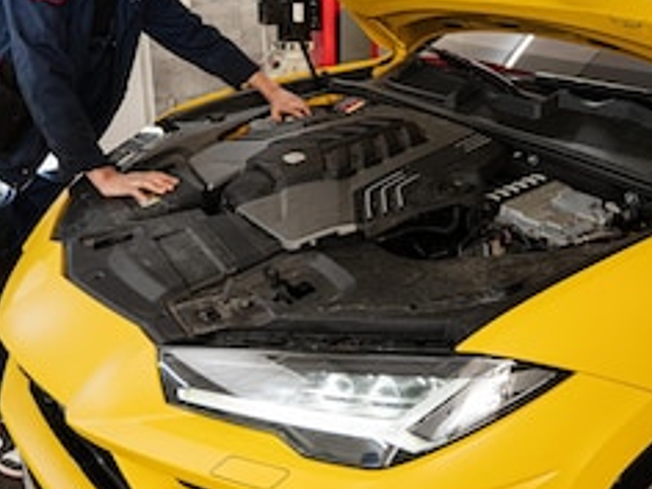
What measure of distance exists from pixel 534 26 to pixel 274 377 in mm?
1055

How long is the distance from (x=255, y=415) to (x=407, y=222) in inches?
24.7

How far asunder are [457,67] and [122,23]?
100cm

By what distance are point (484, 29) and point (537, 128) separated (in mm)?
411

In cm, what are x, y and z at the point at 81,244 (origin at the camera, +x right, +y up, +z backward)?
(-49, 1, -150)

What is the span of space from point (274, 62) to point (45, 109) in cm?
305

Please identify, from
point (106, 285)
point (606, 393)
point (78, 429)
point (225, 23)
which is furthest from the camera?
point (225, 23)

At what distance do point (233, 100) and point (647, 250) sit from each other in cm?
154

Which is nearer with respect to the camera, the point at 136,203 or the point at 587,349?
the point at 587,349

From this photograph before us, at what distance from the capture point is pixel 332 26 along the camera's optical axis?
180 inches

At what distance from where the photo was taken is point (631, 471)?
96 cm

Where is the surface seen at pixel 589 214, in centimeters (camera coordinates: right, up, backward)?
(52, 6, -134)

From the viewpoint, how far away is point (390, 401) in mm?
949

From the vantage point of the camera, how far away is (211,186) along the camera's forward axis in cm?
170

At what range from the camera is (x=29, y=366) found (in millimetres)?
1264

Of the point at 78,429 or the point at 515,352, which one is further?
the point at 78,429

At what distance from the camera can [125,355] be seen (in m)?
1.14

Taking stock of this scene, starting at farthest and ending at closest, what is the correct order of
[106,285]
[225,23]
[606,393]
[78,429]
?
[225,23] > [106,285] > [78,429] > [606,393]

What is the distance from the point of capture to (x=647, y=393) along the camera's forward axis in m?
0.93

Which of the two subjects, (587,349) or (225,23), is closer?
(587,349)

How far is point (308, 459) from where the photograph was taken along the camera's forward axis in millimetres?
937

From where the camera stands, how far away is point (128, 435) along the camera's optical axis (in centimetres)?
105

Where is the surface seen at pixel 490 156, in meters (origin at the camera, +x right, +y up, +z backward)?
(0.39, 0.21, -1.64)
